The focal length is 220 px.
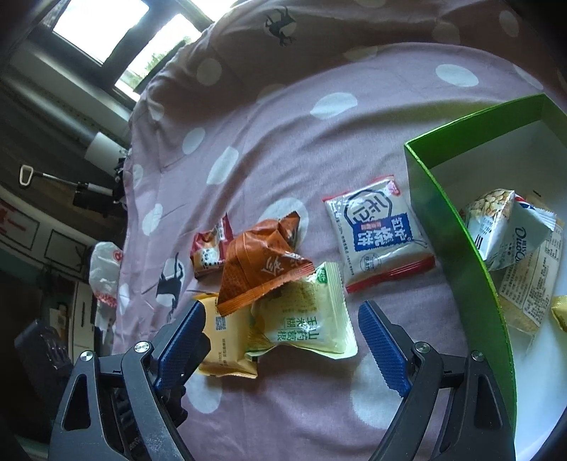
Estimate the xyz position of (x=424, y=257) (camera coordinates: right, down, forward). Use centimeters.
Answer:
(10.4, 1.1, 13.4)

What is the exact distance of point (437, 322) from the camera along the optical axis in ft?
0.390

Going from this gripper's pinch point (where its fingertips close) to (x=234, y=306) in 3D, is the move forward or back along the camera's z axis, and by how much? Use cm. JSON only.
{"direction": "forward", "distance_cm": 2.8}

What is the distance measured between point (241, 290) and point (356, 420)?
13.5cm

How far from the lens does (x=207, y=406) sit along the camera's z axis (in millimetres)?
183

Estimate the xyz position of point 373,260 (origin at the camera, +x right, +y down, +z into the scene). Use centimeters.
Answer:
(6.8, 1.3, 15.1)

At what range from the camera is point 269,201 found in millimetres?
246

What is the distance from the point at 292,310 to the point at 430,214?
118 millimetres

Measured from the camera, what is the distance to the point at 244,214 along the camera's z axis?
0.260 metres

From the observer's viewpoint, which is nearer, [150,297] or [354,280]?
[354,280]

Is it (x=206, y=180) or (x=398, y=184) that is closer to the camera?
(x=398, y=184)

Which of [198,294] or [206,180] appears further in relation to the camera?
[206,180]

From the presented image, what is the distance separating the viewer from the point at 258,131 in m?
0.308

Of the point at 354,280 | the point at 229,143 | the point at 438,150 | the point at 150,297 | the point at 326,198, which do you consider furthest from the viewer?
the point at 229,143

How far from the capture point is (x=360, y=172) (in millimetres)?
197

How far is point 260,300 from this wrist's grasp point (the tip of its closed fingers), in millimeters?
55

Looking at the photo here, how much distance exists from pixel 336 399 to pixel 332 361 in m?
0.032

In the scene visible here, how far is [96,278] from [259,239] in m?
0.797

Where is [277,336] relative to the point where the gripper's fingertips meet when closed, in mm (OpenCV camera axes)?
(-4, 34, 26)

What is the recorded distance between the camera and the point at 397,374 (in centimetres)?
6.3

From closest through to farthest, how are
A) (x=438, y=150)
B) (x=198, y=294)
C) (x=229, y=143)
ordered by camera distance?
(x=438, y=150) → (x=198, y=294) → (x=229, y=143)

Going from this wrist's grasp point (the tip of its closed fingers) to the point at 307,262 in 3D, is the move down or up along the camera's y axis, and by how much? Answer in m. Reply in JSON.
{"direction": "up", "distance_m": 0.023}

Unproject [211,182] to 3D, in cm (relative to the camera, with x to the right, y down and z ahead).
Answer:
(-10.9, -9.5, 32.0)

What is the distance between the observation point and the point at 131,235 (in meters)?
0.439

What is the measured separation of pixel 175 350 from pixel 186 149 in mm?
468

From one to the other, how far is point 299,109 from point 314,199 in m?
0.170

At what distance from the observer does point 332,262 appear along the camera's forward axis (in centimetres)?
17.9
